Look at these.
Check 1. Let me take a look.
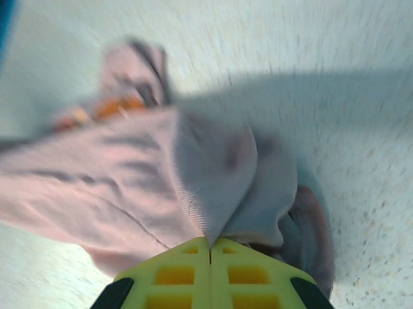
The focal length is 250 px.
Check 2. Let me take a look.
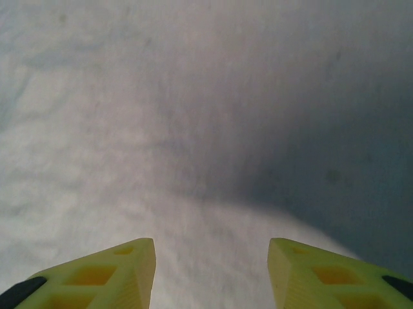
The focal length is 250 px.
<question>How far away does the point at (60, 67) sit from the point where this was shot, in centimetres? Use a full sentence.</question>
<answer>The distance between the lens and the point at (60, 67) is 17 cm.</answer>
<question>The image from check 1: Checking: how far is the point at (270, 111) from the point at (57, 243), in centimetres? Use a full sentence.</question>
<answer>The direct distance between the point at (270, 111) and the point at (57, 243) works out to 36 cm.</answer>
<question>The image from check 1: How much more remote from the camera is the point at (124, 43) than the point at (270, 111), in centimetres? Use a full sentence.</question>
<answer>The depth gap between the point at (270, 111) and the farther point at (124, 43) is 13 cm.</answer>
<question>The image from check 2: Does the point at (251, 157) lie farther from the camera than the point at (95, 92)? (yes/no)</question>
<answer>No</answer>
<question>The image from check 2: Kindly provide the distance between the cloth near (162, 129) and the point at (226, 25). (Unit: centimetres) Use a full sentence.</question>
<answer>The distance from the cloth near (162, 129) to the point at (226, 25) is 6 cm.</answer>
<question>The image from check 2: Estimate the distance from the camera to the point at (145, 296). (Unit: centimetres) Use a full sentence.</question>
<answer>From where the picture was taken, the point at (145, 296) is about 8 cm away.</answer>
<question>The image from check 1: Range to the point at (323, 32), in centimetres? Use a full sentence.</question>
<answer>The estimated depth of the point at (323, 32) from the camera is 25 cm.</answer>
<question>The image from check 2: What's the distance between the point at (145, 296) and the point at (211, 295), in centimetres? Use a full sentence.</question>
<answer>From the point at (145, 296) to the point at (211, 295) it is 6 cm.</answer>
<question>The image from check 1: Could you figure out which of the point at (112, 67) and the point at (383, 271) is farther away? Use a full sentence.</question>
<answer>Of the point at (112, 67) and the point at (383, 271), the more remote from the camera is the point at (112, 67).</answer>
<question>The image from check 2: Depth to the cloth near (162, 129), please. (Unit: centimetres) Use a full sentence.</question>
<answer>Looking through the camera, the cloth near (162, 129) is about 14 cm away.</answer>
